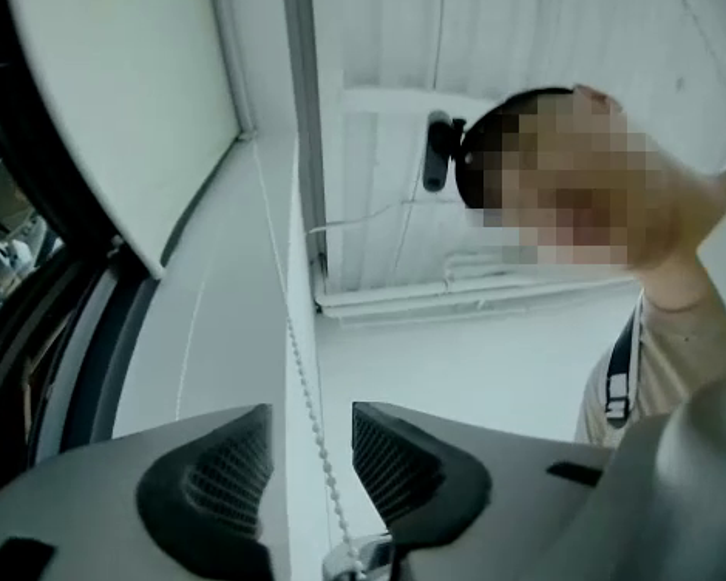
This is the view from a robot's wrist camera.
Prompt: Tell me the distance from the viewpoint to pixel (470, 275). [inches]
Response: ~76.1 in.

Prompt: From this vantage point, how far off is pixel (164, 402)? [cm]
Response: ~20.1 cm.

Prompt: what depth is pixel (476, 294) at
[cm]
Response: ~194.3 cm.

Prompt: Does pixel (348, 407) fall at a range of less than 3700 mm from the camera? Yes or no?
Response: Yes.

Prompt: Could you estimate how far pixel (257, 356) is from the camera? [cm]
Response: ~25.6 cm.

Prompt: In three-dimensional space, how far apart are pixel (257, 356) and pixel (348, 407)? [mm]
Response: ~1604 mm.

